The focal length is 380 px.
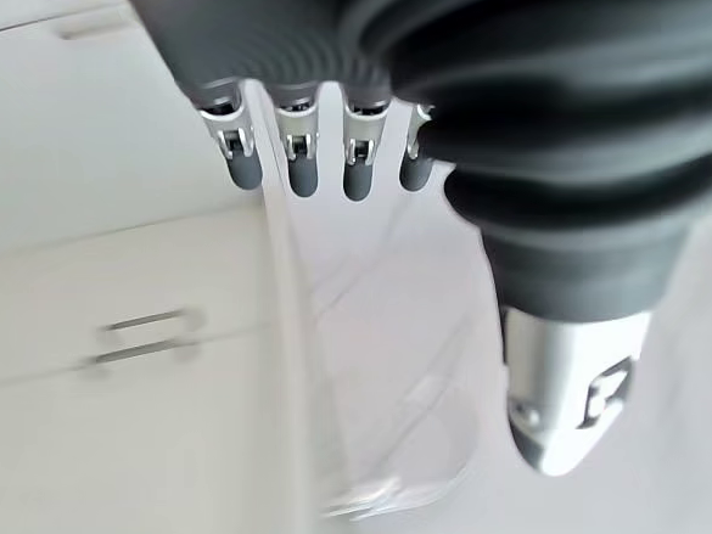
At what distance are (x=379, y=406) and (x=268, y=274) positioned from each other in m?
0.362

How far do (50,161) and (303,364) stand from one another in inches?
24.91

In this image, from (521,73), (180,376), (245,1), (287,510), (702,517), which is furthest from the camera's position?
(702,517)

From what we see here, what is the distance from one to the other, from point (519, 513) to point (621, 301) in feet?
2.306

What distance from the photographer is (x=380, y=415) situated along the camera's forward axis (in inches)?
28.92

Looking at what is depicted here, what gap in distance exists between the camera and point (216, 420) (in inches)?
14.74

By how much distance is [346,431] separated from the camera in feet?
2.368

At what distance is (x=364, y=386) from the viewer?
0.785 m

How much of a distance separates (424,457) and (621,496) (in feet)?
1.026

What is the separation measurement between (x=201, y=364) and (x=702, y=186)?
46.8 centimetres

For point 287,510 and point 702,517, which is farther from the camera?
point 702,517

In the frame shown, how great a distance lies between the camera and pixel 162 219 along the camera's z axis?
78.6cm

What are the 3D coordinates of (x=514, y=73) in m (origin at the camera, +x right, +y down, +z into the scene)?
(0.018, -0.022, 0.046)

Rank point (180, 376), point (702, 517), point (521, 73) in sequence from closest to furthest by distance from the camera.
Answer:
point (521, 73) → point (180, 376) → point (702, 517)

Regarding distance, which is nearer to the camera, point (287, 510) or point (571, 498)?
point (287, 510)

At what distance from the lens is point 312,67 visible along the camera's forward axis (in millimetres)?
67

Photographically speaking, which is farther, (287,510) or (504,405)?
(504,405)

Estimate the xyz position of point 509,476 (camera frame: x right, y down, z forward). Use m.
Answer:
(0.263, 0.359, 0.629)

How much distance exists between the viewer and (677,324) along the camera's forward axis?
0.760m

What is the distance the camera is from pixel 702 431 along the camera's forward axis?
0.620 metres

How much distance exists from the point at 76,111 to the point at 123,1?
19.5 centimetres

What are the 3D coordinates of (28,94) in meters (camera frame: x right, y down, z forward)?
(-0.535, -0.281, 0.650)

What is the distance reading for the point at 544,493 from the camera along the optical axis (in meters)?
0.605
